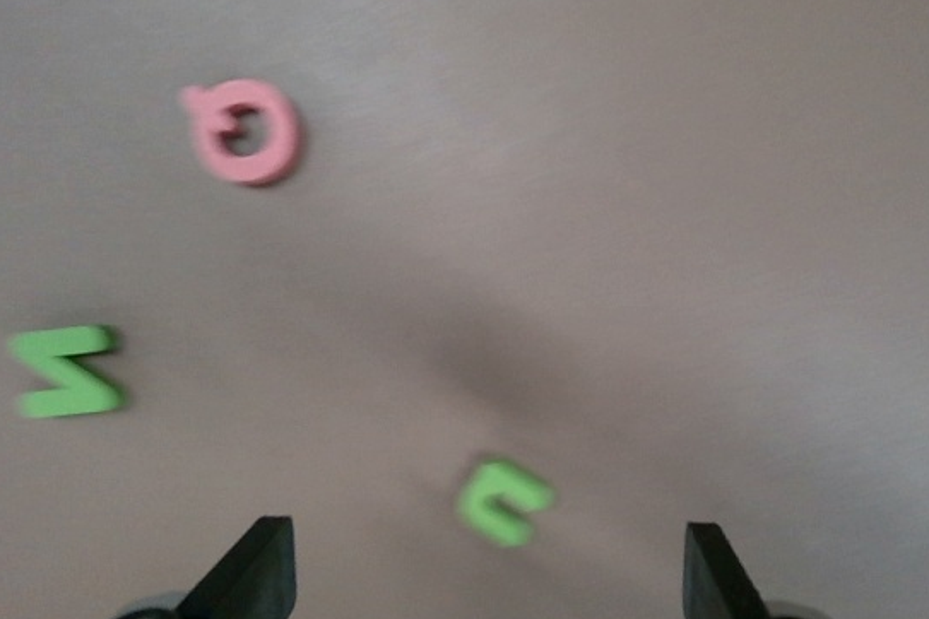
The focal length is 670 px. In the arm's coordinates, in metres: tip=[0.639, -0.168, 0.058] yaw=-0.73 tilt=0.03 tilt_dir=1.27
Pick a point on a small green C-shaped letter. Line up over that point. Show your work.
Small green C-shaped letter: at (502, 498)
Going straight down, the gripper lands at: (504, 476)
Error right in the image ≈ -0.001 m
Error up in the image ≈ -0.009 m
Image right, in the arm's axes = (cos(yaw), sin(yaw)) = (cos(-0.73), sin(-0.73)) = (0.745, -0.667)
Image up, in the arm's axes = (-sin(yaw), cos(yaw)) = (0.667, 0.745)
Move = error right × image right + error up × image up = -0.001 × (0.745, -0.667) + (-0.009) × (0.667, 0.745) = (-0.007, -0.006) m
Goal = tip + move = (0.639, -0.168) + (-0.007, -0.006) = (0.632, -0.174) m
Length of the move = √((-0.007)² + (-0.006)²) = 0.009 m
Lined up to begin with (within 0.02 m)? 0.009 < 0.02, so yes
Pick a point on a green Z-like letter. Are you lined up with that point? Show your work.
Green Z-like letter: at (65, 371)
Going straight down, the gripper lands at: (504, 476)
Error right in the image ≈ -0.149 m
Error up in the image ≈ 0.039 m
Image right, in the arm's axes = (cos(yaw), sin(yaw)) = (cos(-0.73), sin(-0.73)) = (0.745, -0.667)
Image up, in the arm's axes = (-sin(yaw), cos(yaw)) = (0.667, 0.745)
Move = error right × image right + error up × image up = -0.149 × (0.745, -0.667) + 0.039 × (0.667, 0.745) = (-0.085, 0.128) m
Goal = tip + move = (0.639, -0.168) + (-0.085, 0.128) = (0.554, -0.040) m
Length of the move = √((-0.085)² + 0.128²) = 0.154 m
Lined up (within 0.02 m)? 0.154 ≥ 0.02, so no
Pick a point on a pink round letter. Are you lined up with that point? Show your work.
Pink round letter: at (245, 134)
Going straight down, the gripper lands at: (504, 476)
Error right in the image ≈ -0.085 m
Error up in the image ≈ 0.117 m
Image right, in the arm's axes = (cos(yaw), sin(yaw)) = (cos(-0.73), sin(-0.73)) = (0.745, -0.667)
Image up, in the arm's axes = (-sin(yaw), cos(yaw)) = (0.667, 0.745)
Move = error right × image right + error up × image up = -0.085 × (0.745, -0.667) + 0.117 × (0.667, 0.745) = (0.015, 0.144) m
Goal = tip + move = (0.639, -0.168) + (0.015, 0.144) = (0.654, -0.024) m
Length of the move = √(0.015² + 0.144²) = 0.145 m
Lined up (within 0.02 m)? 0.145 ≥ 0.02, so no
